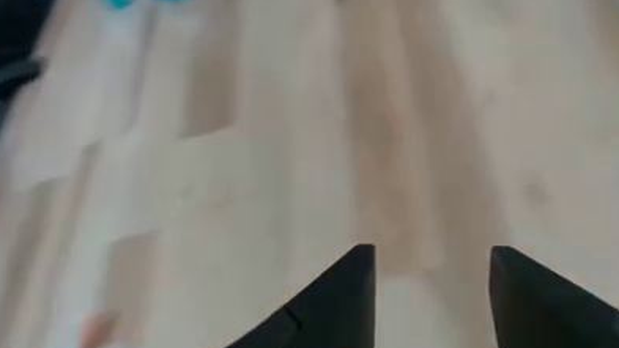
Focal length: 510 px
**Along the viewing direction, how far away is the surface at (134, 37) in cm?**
51.4 cm

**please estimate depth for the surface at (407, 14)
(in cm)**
38.6 cm

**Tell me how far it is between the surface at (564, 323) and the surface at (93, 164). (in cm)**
41.3 cm

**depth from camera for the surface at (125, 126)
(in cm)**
43.9 cm

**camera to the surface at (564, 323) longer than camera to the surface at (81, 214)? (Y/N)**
N

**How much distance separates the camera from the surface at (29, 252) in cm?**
39.6 cm

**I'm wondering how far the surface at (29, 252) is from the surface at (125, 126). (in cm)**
11.6 cm

